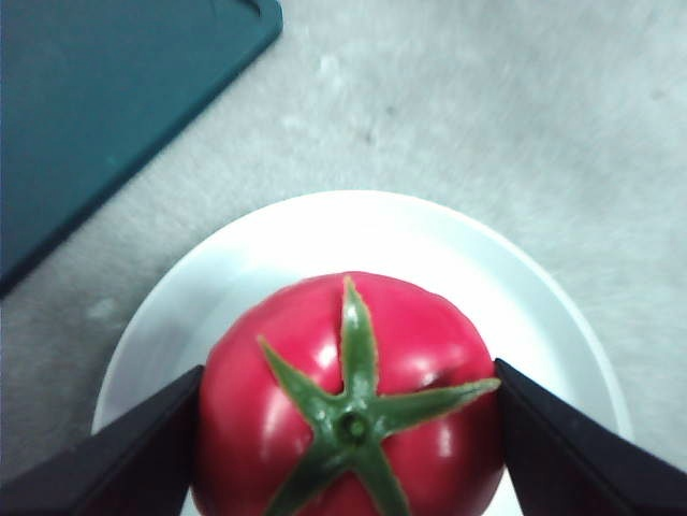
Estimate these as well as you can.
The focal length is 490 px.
gripper line-up move for the tomato near (323, 367)	1cm to the left, then 1cm up
